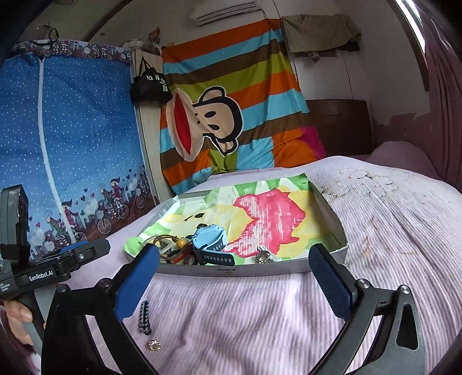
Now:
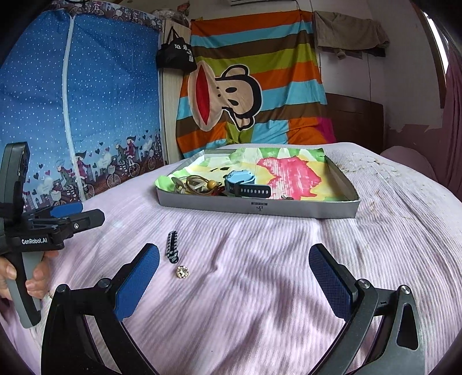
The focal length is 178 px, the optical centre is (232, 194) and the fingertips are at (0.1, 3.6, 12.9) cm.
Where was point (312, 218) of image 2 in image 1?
[291, 275]
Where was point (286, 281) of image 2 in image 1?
[250, 363]
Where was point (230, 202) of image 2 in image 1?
[196, 269]
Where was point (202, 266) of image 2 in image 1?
[173, 339]
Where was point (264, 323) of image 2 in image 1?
out of view
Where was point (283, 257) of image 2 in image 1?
[249, 335]
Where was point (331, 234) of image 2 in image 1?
[311, 297]
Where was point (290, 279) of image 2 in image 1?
[254, 362]
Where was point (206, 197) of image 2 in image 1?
[171, 265]
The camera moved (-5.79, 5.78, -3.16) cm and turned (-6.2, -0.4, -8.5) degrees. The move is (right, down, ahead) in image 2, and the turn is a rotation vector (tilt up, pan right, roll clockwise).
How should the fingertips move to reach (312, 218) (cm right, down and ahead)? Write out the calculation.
Match in image 1: (291, 275)
Lens distortion: too large to triangulate
Estimated depth ≈ 24.8 cm
Right of the camera ≈ 12.1 cm
Down from the camera ≈ 3.7 cm
Offset = (right, down, depth) − fingertips = (12.1, 3.7, 24.8) − (0.1, 3.6, 12.9) = (12.0, 0.1, 11.9) cm
Between the fingers? no
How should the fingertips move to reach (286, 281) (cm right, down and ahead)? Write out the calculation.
Match in image 1: (250, 363)
Lens distortion: too large to triangulate
Estimated depth ≈ 15.6 cm
Right of the camera ≈ 5.4 cm
Down from the camera ≈ 8.6 cm
Offset = (right, down, depth) − fingertips = (5.4, 8.6, 15.6) − (0.1, 3.6, 12.9) = (5.3, 5.0, 2.7) cm
Between the fingers? no
